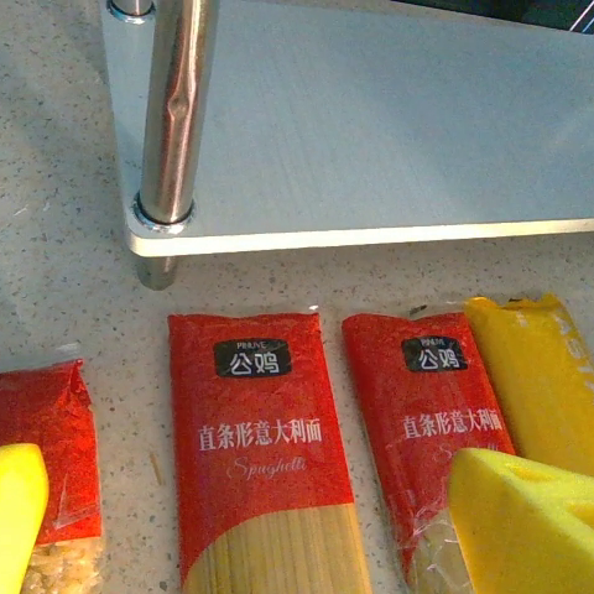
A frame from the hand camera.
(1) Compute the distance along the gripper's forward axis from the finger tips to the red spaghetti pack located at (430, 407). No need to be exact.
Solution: Looks like 0.14 m.
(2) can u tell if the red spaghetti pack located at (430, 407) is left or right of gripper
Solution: Right, no doubt.
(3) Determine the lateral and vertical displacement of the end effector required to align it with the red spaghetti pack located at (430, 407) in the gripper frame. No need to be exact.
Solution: Move the gripper 0.10 m right and 0.10 m down.
